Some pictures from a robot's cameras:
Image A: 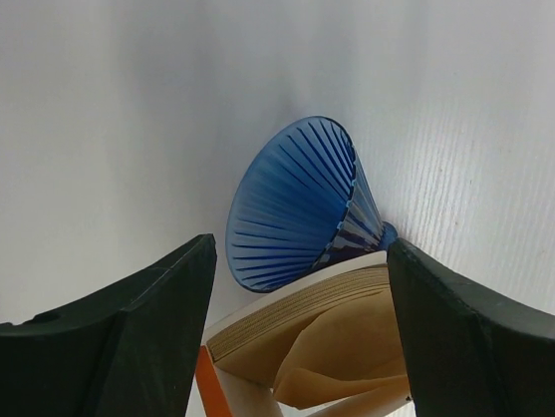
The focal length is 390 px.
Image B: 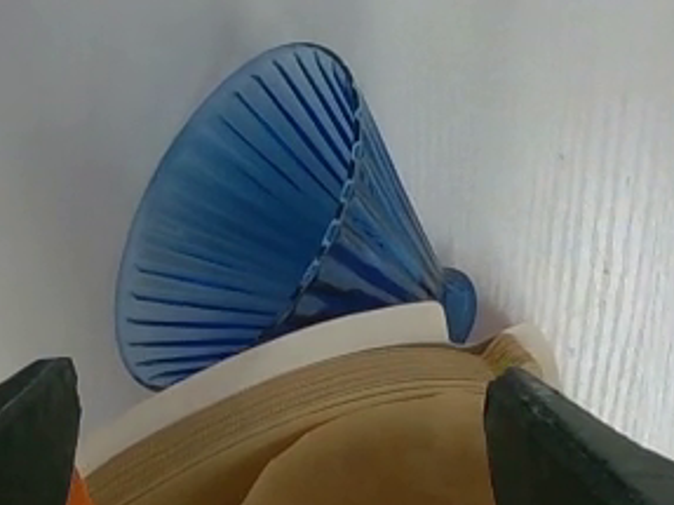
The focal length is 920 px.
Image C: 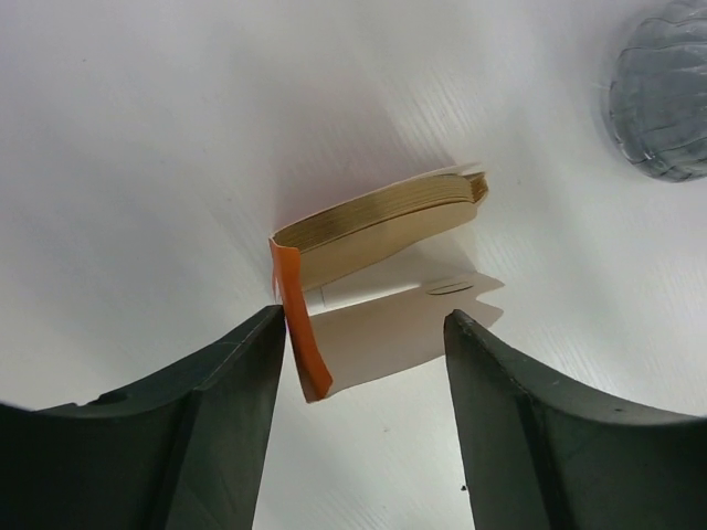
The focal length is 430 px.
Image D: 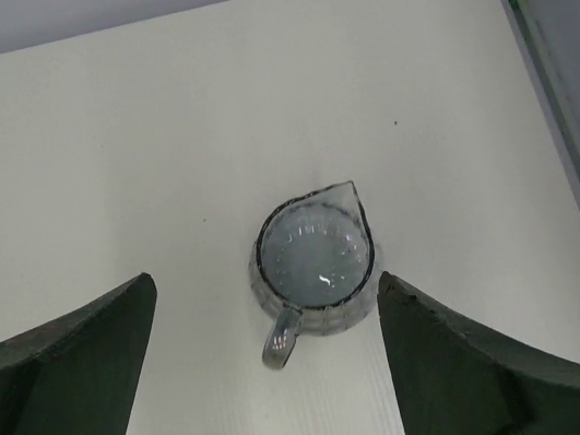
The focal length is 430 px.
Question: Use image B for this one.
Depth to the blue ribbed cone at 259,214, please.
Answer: 0.267 m

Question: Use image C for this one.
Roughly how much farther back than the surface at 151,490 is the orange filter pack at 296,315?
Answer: 0.069 m

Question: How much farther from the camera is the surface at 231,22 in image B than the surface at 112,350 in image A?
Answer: 0.187 m

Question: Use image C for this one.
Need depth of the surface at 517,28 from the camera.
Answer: 0.253 m

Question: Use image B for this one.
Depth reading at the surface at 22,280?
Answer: 0.268 m

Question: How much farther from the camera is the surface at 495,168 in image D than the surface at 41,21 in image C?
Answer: 0.176 m

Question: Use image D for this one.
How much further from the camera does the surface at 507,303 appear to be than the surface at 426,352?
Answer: 0.245 m

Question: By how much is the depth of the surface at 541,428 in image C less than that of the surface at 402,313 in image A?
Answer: 0.060 m

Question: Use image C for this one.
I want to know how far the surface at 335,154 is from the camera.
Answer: 0.247 m

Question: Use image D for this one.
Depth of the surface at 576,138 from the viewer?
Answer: 0.402 m

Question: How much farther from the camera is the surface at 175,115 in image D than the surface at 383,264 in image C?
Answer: 0.144 m

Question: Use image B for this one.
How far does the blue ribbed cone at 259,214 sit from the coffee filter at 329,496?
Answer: 0.091 m

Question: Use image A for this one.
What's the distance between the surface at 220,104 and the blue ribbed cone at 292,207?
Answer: 0.073 m

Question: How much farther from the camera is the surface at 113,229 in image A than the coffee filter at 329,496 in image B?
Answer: 0.036 m

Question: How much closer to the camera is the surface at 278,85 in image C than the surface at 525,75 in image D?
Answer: 0.166 m

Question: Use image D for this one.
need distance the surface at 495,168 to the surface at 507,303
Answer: 0.116 m

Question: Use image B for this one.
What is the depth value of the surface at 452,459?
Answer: 0.235 m

